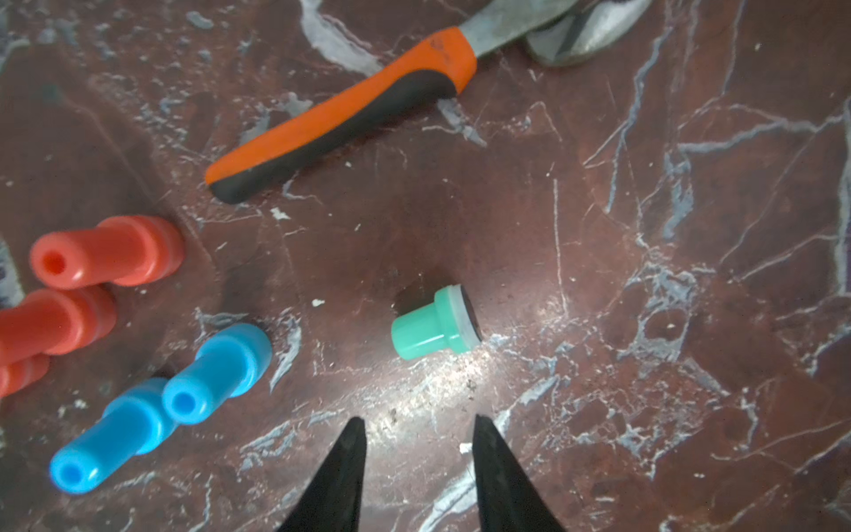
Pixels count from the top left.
How far forward until the jaws are level with the orange-and-black tool handle at <430, 74>? Answer: 6.3cm
How far forward until the jaws are level with the green cap at <435, 327>? Answer: 3.4cm
From the wrist camera's point of view, how high or low is the orange-and-black tool handle at <430, 74> relative to the gripper's aim? Answer: Up by 9.6cm
